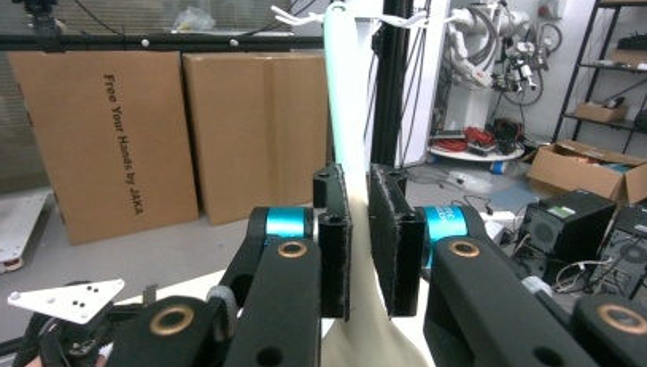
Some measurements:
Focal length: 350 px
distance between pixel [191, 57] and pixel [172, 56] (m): 0.1
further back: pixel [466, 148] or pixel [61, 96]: pixel [466, 148]
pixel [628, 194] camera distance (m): 2.0
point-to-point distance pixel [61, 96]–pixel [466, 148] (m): 2.6
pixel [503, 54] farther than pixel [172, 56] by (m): 1.0
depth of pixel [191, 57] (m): 1.6
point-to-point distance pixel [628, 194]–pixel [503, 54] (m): 1.3
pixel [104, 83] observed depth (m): 1.5
